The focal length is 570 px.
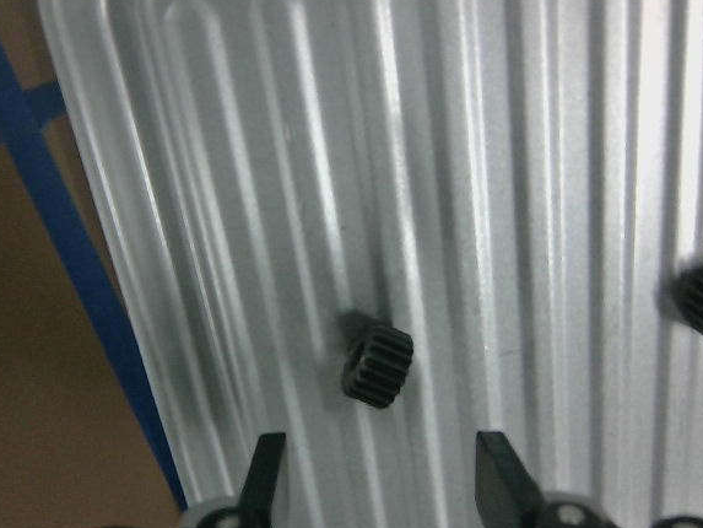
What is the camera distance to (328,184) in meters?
0.150

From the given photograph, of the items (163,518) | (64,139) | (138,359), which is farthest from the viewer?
(163,518)

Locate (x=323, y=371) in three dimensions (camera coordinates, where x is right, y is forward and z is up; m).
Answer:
(-0.008, 0.170, -0.032)

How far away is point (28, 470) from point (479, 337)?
0.145m

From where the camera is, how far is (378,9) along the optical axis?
0.447ft

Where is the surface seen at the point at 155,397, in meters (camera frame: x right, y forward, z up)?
(-0.058, 0.168, -0.039)

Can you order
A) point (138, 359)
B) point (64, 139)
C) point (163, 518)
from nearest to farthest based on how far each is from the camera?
point (64, 139) → point (138, 359) → point (163, 518)

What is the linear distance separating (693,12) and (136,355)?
173 millimetres

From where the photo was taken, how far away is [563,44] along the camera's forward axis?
0.465 feet

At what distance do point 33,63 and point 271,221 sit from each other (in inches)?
2.73

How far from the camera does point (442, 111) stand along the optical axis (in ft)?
0.477

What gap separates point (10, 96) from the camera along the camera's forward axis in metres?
0.139

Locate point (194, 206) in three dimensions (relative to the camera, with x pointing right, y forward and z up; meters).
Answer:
(-0.041, 0.150, 0.015)

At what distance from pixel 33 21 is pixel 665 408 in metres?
0.208

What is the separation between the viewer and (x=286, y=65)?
0.139 meters

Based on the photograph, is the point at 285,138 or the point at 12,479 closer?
the point at 285,138

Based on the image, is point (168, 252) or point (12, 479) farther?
point (12, 479)

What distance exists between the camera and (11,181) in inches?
5.73

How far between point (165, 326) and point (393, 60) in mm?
94

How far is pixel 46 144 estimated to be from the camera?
0.470ft

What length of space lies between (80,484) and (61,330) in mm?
54

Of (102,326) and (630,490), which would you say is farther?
(630,490)

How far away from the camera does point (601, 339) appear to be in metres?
0.171
